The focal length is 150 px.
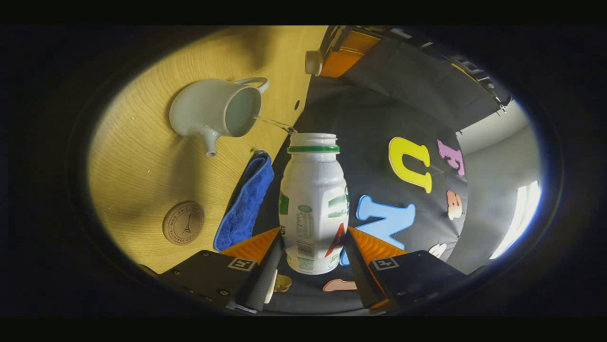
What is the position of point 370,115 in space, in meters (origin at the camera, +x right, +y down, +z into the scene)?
(0.317, -0.363, 0.559)

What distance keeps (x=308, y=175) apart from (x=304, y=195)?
0.052 feet

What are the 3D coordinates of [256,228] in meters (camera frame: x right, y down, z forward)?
(-0.170, 0.185, 0.469)

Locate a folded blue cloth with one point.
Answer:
(244, 209)

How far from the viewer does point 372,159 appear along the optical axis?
55.3 cm

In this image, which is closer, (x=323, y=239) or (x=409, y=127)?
(x=323, y=239)

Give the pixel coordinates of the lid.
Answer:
[313, 61]

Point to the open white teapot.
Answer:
(213, 111)

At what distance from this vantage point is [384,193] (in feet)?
1.79

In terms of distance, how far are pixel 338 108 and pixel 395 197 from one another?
536 mm

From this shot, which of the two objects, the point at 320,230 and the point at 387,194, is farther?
the point at 387,194

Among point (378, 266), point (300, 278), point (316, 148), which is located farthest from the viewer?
point (300, 278)

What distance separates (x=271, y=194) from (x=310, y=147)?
41.7cm

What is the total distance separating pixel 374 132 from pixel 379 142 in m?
0.06

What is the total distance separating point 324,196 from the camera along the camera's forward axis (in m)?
0.10

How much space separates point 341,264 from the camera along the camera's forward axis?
0.44 m

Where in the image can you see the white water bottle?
(313, 204)

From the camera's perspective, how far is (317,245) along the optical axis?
10.9cm

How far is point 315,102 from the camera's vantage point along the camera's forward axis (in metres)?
0.58

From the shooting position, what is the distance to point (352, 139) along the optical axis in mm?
579

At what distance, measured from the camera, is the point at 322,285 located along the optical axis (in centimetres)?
41.7

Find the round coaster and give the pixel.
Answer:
[183, 229]
